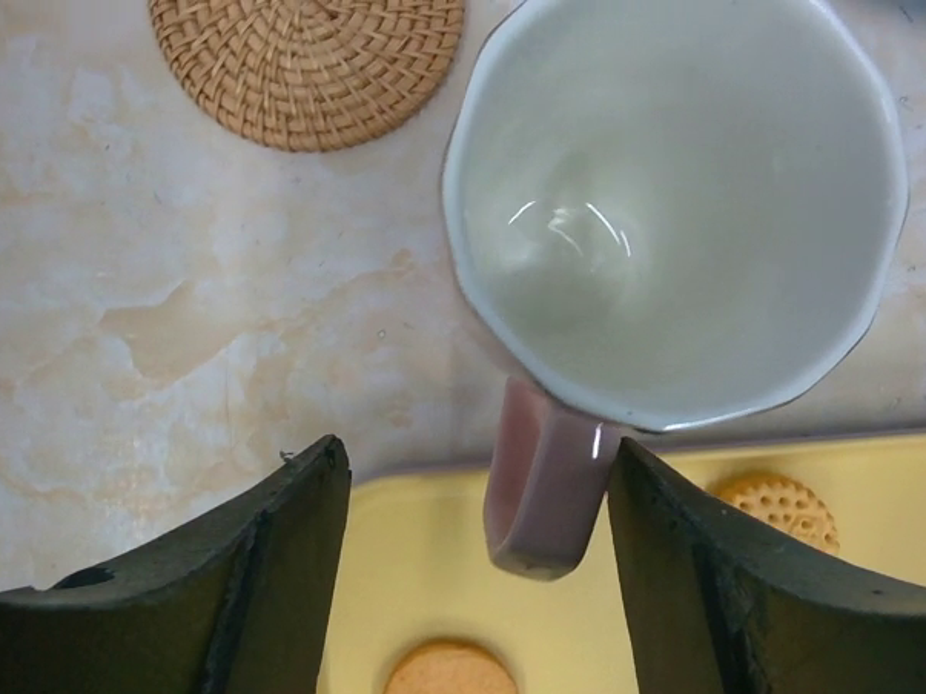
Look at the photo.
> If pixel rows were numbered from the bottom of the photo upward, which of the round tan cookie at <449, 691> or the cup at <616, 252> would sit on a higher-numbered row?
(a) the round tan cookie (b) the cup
(b) the cup
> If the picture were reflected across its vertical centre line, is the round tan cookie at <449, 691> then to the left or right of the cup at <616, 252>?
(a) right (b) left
(a) right
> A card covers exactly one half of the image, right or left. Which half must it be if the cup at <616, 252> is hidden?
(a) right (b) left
(a) right
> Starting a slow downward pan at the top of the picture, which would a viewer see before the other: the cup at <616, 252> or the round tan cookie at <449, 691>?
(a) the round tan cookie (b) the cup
(b) the cup
